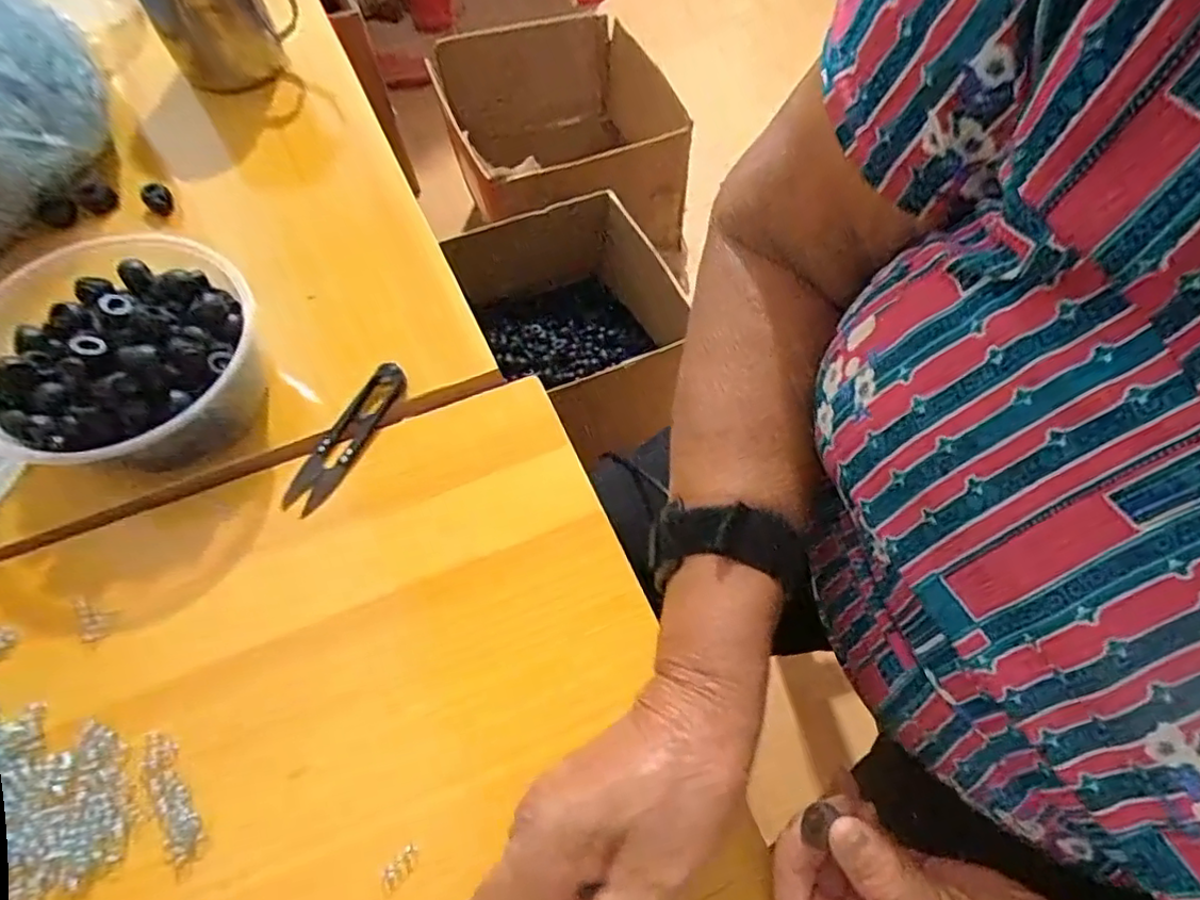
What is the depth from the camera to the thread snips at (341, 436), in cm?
38.0
